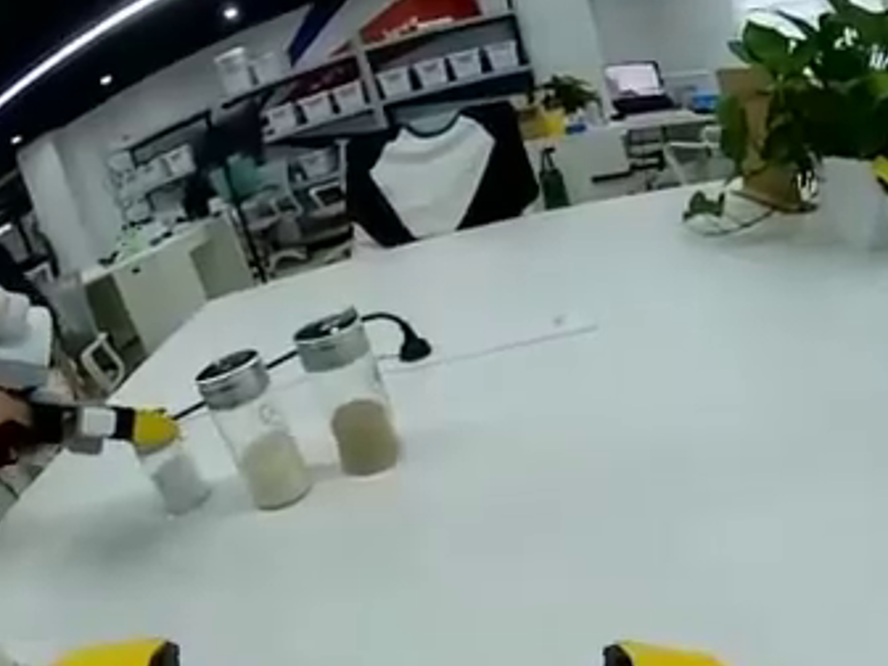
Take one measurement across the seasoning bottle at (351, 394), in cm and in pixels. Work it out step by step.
Real size ≈ 4.9 cm
Opposite edges: (322, 404), (382, 384)
Size in the image = sqrt((382 - 322)^2 + (404 - 384)^2) = 63 px
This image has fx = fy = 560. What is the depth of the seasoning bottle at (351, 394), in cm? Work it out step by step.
Depth = focal length * real size / size in the image = 560 * 4.9 / 63 = 43.6 cm
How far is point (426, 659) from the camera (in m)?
0.28
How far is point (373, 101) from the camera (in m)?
4.44
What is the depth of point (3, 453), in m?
0.34
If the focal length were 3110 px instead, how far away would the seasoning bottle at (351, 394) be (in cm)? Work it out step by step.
Depth = focal length * real size / size in the image = 3110 * 4.9 / 63 = 241.9 cm
